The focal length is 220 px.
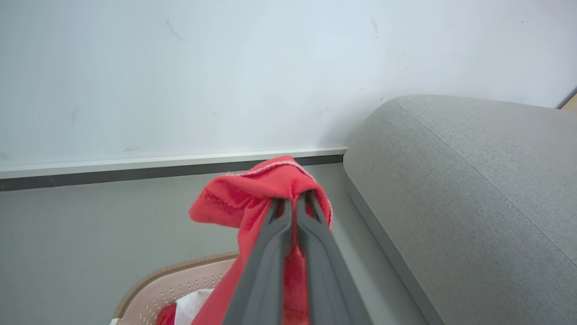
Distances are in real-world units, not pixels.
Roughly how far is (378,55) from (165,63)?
1.645ft

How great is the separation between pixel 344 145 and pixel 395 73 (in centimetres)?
26.6

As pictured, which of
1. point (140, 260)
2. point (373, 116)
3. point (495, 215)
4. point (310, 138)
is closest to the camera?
point (495, 215)

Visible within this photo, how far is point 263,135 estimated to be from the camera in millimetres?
626

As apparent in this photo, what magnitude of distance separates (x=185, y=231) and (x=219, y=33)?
1.422 feet

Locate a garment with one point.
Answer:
(245, 203)

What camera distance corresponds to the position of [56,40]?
339mm

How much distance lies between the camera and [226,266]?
0.357 metres

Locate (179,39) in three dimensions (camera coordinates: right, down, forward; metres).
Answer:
(-0.203, -0.247, 0.401)

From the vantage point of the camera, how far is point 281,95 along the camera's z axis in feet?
1.819

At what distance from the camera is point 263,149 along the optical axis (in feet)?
2.179

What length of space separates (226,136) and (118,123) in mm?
239

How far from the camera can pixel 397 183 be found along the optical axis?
1.516 ft

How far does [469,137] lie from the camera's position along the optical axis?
0.396 meters

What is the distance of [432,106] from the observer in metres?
0.464

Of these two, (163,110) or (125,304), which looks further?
(163,110)

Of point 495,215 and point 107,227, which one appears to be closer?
point 495,215

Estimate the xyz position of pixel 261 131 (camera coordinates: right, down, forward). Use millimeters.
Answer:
(-76, -114, 615)
